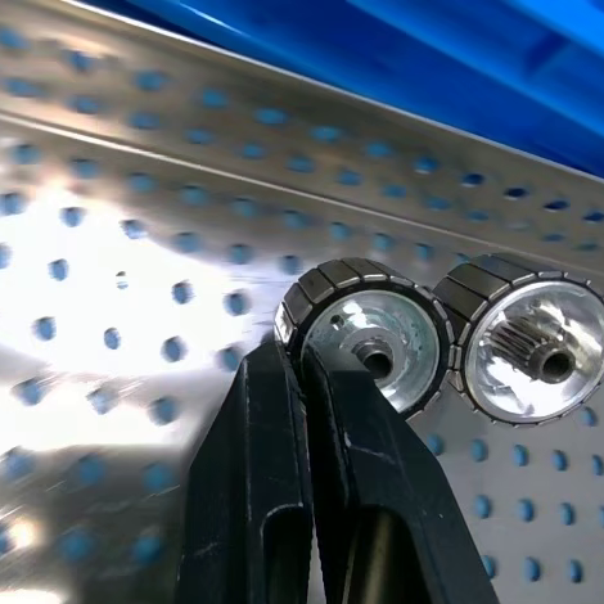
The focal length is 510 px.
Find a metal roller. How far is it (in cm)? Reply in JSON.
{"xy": [533, 327], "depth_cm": 10.5}
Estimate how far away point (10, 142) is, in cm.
12.0
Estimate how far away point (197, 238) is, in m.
0.13
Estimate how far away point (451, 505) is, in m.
0.06
